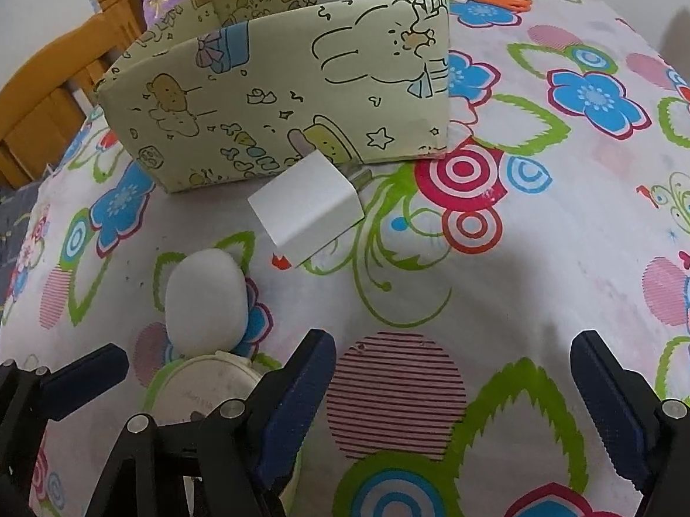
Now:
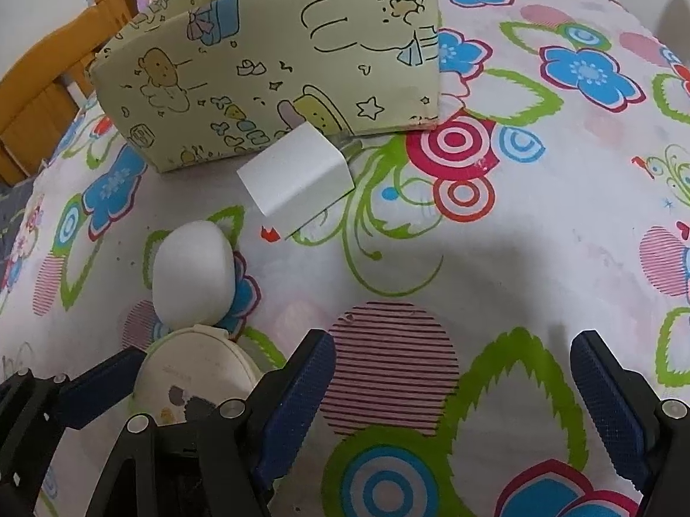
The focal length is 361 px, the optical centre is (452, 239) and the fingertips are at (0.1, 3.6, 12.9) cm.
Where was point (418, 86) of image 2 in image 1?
[428, 118]
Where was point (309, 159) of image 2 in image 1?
[320, 190]
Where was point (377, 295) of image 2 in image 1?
[387, 325]
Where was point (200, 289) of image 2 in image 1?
[213, 314]
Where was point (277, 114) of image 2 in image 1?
[287, 142]
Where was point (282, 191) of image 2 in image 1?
[294, 222]
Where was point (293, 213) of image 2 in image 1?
[304, 243]
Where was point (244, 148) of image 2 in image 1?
[253, 173]
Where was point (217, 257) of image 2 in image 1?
[229, 285]
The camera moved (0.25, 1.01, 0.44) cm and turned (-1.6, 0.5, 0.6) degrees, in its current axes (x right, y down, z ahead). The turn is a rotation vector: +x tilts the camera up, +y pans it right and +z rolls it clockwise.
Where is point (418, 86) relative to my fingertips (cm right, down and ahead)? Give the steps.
Same point in image 1: (428, 118)
Lens distortion: too large to triangulate
Depth ≈ 16.3 cm
Right of the camera ≈ -1.6 cm
Down from the camera ≈ -7.4 cm
Offset = (right, down, depth) - fingertips = (-1.6, -7.4, 16.3) - (0.1, 3.6, 12.9) = (-1.7, -11.0, 3.4) cm
Would the fingertips close on that exact spot? no
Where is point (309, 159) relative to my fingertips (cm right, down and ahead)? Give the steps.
Same point in image 1: (320, 190)
Lens distortion: too large to triangulate
Depth ≈ 15.5 cm
Right of the camera ≈ -6.6 cm
Down from the camera ≈ -3.7 cm
Offset = (right, down, depth) - fingertips = (-6.6, -3.7, 15.5) - (0.1, 3.6, 12.9) = (-6.7, -7.3, 2.6) cm
Would the fingertips close on that exact spot? no
